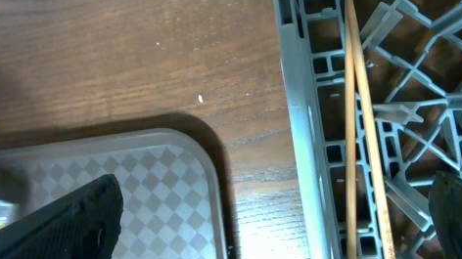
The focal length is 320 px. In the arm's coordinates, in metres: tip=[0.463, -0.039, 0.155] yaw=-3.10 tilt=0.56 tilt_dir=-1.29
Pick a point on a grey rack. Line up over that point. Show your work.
Grey rack: pixel (435, 120)
Going straight down, the gripper lands at: (298, 151)
Offset right in the picture ≈ 0.099 m
Offset up in the picture ≈ 0.025 m
Picture right, in the arm's axes = (cos(yaw), sin(yaw)) = (cos(-3.10), sin(-3.10)) = (-0.999, -0.042)
Picture up, in the arm's axes = (-sin(yaw), cos(yaw)) = (0.042, -0.999)
Move = offset right * picture right + offset up * picture up = 0.099 * (-0.999, -0.042) + 0.025 * (0.042, -0.999) = (-0.098, -0.029) m
Goal = tip + move = (0.463, -0.039) + (-0.098, -0.029) = (0.365, -0.068) m
Length of the move = sqrt((-0.098)^2 + (-0.029)^2) = 0.102 m
Lined up to begin with (within 0.02 m)? 0.102 >= 0.02, so no
